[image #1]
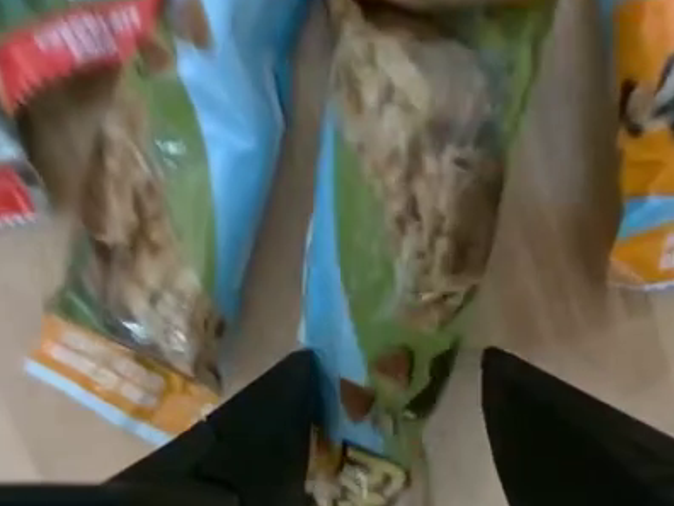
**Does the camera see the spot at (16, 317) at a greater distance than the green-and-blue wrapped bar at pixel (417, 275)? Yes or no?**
Yes

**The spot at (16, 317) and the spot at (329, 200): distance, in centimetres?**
My estimate is 7.9 cm.

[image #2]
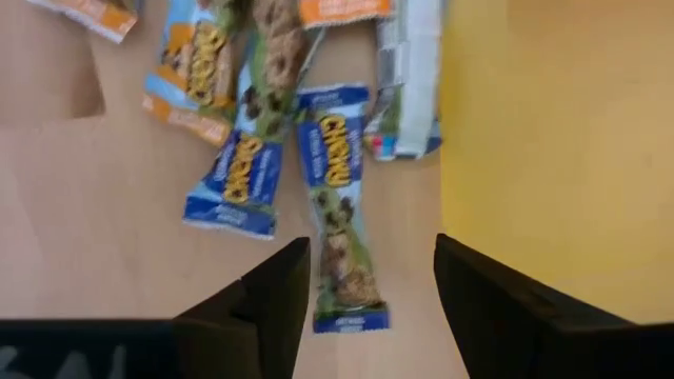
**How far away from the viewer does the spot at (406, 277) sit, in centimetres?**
Roughly 20.3 cm.

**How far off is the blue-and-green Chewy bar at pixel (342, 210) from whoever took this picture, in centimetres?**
I'd say 16.6 cm.

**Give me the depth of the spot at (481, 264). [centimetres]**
8.3 cm or so.

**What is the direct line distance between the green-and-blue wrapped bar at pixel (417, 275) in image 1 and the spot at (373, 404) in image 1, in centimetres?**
About 2.4 cm apart.

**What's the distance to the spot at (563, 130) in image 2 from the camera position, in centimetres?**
Close to 19.1 cm.

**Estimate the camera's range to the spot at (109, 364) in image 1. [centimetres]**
It's 11.3 cm away.

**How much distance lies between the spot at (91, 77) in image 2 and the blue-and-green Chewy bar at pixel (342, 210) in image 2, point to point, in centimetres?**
approx 13.3 cm

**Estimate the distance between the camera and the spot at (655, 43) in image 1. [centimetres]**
Its depth is about 8.1 cm.

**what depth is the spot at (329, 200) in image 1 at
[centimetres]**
About 8.9 cm from the camera.

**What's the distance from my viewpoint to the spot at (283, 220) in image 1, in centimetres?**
The depth is 10.6 cm.

